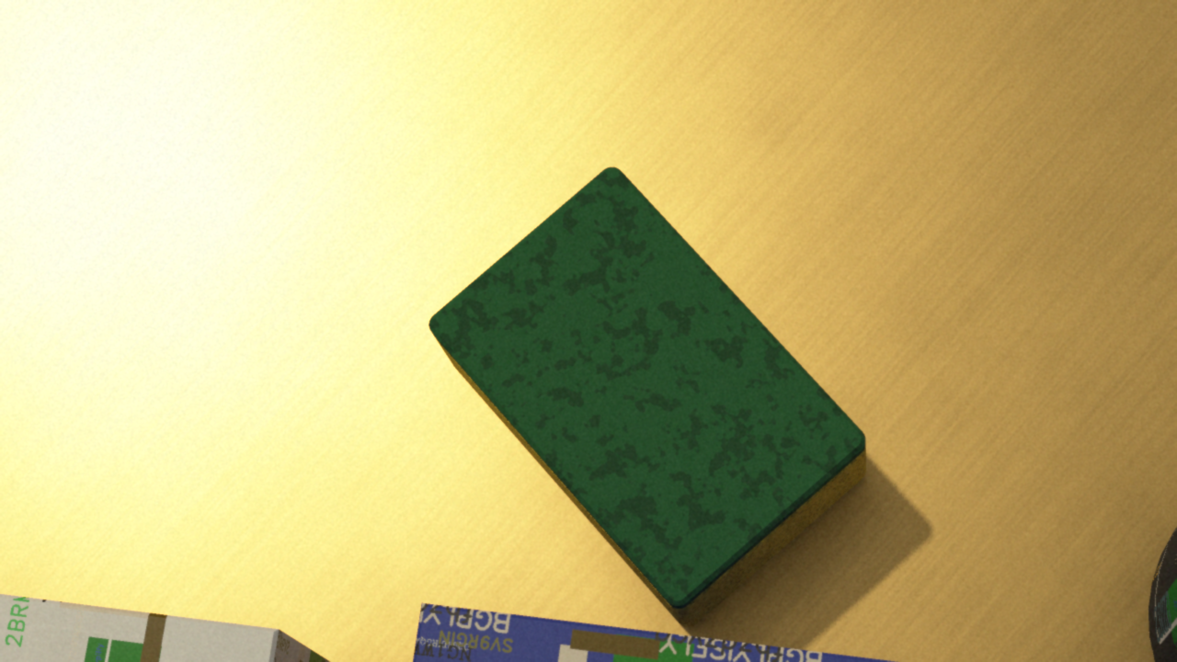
Say the depth of the point at x=475, y=601. I need it in metres. 0.613 m
How far from the camera would you say the sponge at x=651, y=395 is? I need it in metres. 0.584 m
What is the distance between the point at x=568, y=370 and the sponge at x=651, y=395, measured point to point? I need it in metres. 0.020 m
